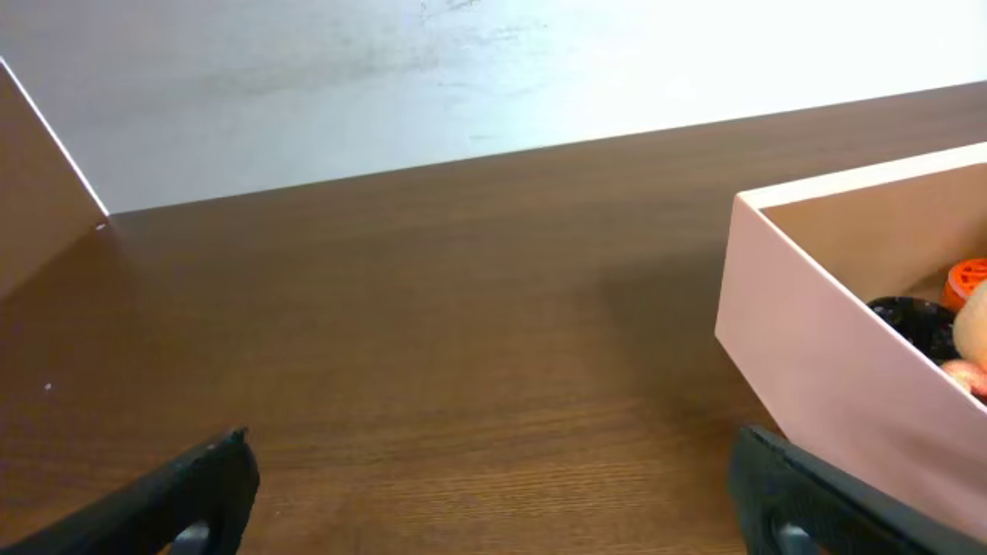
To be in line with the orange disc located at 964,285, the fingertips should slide 27.6 cm right.
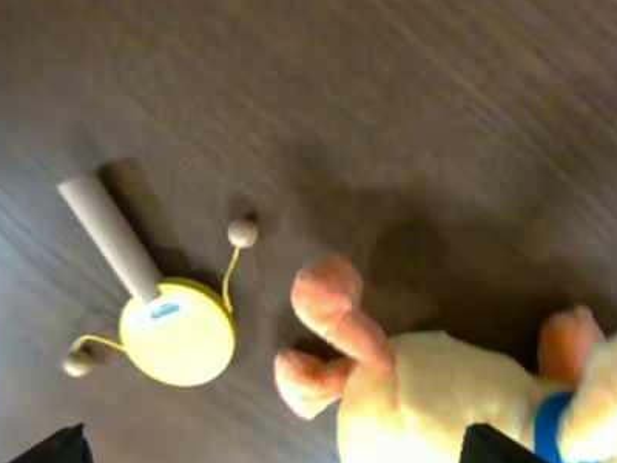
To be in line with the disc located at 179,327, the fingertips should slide 4.3 cm left.
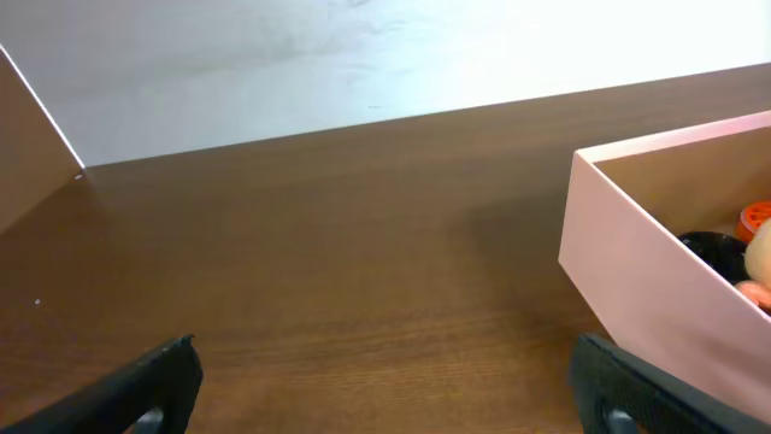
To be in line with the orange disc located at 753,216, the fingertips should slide 28.0 cm right.
